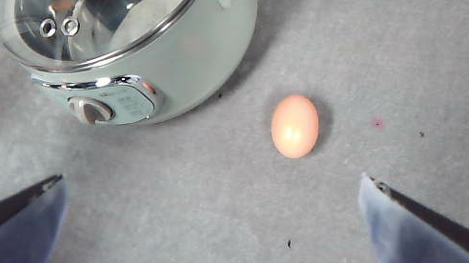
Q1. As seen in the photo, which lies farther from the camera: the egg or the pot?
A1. the pot

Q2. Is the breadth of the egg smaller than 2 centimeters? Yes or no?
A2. no

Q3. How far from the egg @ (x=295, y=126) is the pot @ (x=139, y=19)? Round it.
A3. 23 centimeters

